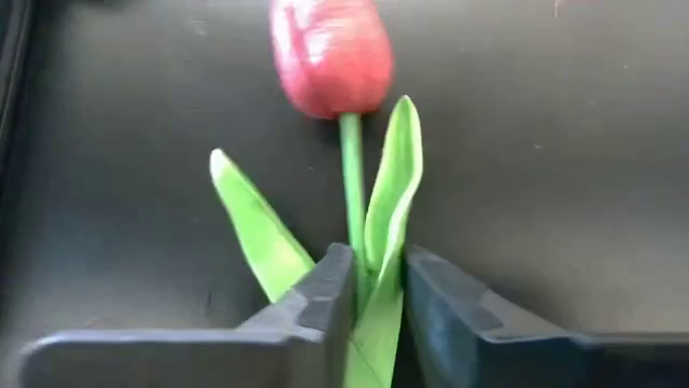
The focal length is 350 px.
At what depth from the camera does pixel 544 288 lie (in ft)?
0.325

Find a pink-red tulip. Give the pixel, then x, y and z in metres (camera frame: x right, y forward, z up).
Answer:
(328,58), at (-0.005, 0.094, 0.037)

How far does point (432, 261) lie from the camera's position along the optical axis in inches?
3.57

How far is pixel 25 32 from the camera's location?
12.4 cm

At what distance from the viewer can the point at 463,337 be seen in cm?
6.4

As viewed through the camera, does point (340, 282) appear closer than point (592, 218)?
Yes

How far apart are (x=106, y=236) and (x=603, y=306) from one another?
0.153 m

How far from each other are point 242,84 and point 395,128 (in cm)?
5.4

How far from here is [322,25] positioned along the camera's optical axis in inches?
3.79

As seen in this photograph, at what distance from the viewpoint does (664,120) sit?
10.3 centimetres

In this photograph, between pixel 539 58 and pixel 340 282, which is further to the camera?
pixel 539 58

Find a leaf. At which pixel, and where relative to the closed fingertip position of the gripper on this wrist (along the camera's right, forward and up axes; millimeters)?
(374, 264), offset (-3, -12, 0)

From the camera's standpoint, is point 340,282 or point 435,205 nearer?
point 340,282

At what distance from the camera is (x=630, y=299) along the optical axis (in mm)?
96

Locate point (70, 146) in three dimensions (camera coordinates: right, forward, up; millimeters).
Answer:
(-96, 120, 18)

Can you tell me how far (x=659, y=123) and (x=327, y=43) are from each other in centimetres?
10.1

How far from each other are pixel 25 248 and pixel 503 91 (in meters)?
0.165

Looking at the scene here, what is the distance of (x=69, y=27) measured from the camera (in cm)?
12.7

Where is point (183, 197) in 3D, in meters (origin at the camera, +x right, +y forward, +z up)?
(-0.054, 0.114, 0.000)
